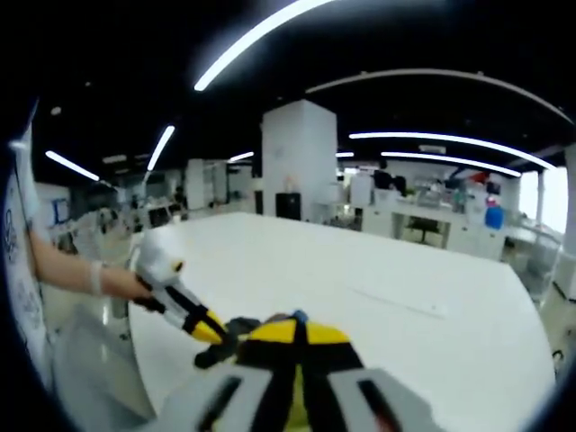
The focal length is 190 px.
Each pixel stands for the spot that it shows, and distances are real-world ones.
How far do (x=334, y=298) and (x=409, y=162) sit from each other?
266.23 inches

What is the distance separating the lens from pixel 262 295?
0.513 meters

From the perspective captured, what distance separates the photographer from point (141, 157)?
13.666 ft

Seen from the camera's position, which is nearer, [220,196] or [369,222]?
[369,222]

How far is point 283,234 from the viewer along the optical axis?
1135 mm

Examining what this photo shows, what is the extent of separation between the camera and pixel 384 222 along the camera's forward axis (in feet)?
7.258

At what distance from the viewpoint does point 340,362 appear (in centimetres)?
6.5

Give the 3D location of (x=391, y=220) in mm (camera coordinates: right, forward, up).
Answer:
(1214, 2194, 156)

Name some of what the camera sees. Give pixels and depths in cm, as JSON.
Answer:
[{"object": "dark cloth", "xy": [239, 330], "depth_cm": 33.9}, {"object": "strip", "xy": [396, 301], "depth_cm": 44.8}]

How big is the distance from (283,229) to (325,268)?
1.974 feet

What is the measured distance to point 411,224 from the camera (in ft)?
9.056

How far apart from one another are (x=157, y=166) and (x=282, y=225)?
19.282ft

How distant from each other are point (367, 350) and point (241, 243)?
80.9cm

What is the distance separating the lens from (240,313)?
1.404 feet

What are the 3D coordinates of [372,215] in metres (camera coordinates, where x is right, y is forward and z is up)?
(0.986, 2.298, 0.228)

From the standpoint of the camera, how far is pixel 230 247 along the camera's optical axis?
2.981ft

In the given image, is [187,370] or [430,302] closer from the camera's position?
[187,370]

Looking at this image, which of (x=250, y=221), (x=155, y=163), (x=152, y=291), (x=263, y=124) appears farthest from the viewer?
(x=155, y=163)
